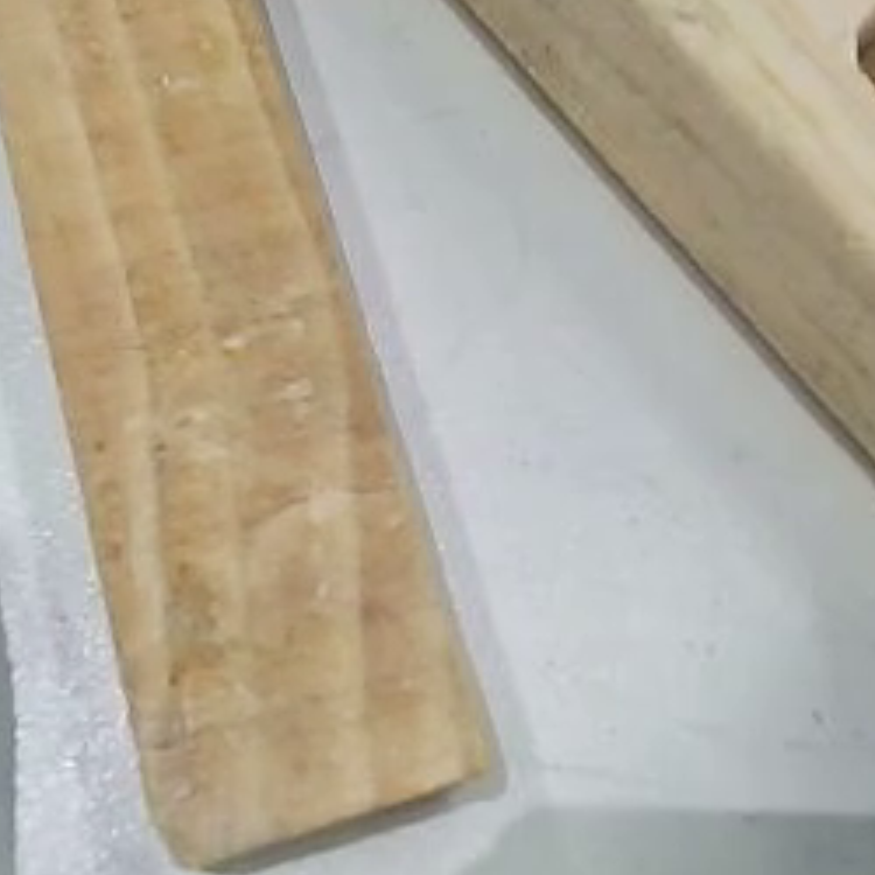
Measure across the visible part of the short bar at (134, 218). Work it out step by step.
Actual span ~ 2.6 cm
Edges: (28, 250), (313, 165)
Span in the image = sqrt((313 - 28)**2 + (250 - 165)**2) = 297 px
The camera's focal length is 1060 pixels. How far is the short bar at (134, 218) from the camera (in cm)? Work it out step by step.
Depth = focal length * actual span / span in the image = 1060 * 2.6 / 297 = 9.3 cm
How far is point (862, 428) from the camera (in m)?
0.100
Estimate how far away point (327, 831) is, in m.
0.089
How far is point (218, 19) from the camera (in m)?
0.100
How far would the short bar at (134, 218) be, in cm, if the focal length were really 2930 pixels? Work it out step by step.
Depth = focal length * actual span / span in the image = 2930 * 2.6 / 297 = 25.6 cm
